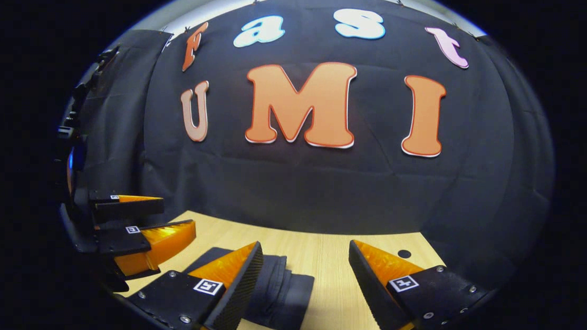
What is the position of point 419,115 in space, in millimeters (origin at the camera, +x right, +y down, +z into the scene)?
(381, -180, 392)

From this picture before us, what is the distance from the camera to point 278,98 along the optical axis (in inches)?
19.92

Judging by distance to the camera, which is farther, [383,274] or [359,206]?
[359,206]

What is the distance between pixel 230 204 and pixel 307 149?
1.444ft

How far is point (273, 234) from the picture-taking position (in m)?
0.615

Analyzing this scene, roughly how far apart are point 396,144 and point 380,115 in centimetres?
11.2

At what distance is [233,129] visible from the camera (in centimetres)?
58.5

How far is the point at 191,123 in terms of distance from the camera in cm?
65.0

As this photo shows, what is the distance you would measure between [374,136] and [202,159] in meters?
0.682

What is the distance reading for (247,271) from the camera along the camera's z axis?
0.095 m

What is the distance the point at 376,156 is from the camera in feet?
1.564

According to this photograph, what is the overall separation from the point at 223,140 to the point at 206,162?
0.154 meters

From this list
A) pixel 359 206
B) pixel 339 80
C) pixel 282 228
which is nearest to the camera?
pixel 339 80

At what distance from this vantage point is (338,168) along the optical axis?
0.523 m

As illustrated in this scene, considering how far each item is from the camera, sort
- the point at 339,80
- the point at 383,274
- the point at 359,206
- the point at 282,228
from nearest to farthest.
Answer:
the point at 383,274, the point at 339,80, the point at 359,206, the point at 282,228

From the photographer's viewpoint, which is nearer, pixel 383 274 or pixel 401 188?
pixel 383 274

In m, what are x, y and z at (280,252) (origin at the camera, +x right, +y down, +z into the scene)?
(-0.047, 0.339, 0.505)

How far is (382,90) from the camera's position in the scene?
0.411 metres

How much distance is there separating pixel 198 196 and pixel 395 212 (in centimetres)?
89.6

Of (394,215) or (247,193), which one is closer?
(394,215)

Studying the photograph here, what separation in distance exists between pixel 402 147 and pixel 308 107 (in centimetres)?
32.5

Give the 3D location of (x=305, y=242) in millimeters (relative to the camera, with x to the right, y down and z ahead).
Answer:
(41, 325, 566)

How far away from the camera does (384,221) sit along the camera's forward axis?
1.760 ft
